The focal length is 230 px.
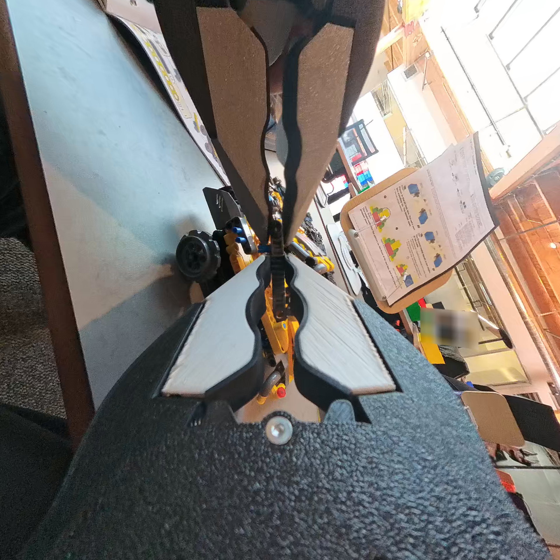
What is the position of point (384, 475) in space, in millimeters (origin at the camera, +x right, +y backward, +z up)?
(20, -45, -37)

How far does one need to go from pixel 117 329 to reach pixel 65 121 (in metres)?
0.14

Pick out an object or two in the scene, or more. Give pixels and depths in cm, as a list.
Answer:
- grey table [100, 127]: 17.1 cm
- board [424, 218]: 60.6 cm
- black toothed strip [277, 272]: 13.9 cm

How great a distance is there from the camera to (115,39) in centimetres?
21.5

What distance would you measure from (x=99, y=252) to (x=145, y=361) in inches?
4.17

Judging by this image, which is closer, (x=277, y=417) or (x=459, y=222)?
(x=277, y=417)

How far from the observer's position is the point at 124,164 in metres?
0.18

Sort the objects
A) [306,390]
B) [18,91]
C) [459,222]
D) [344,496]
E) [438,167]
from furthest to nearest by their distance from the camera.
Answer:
[459,222] > [438,167] > [18,91] > [306,390] > [344,496]

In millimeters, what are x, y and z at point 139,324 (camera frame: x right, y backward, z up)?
(-87, -146, -27)

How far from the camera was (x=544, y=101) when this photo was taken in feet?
14.48

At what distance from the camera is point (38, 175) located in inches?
5.13

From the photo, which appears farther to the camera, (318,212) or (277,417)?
(318,212)

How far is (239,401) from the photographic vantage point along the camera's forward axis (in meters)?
0.07

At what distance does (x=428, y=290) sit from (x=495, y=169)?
633.8 centimetres

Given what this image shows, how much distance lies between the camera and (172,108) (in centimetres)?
25.3

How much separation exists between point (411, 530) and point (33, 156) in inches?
8.48

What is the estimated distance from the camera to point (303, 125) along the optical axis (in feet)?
0.37

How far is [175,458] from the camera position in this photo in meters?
0.05
